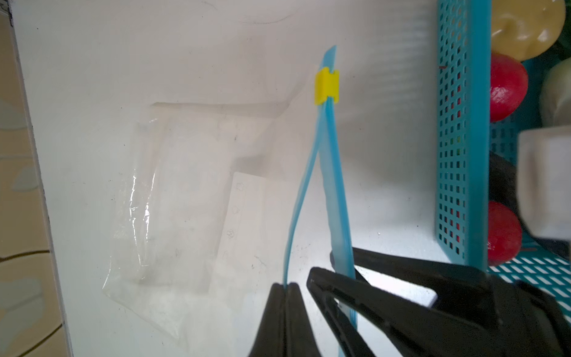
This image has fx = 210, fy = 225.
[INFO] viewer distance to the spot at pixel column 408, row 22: 241 millimetres
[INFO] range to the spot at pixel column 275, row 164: 267 millimetres
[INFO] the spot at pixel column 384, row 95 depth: 248 millimetres
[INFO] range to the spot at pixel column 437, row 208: 240 millimetres
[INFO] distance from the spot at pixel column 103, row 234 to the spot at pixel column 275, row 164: 281 millimetres
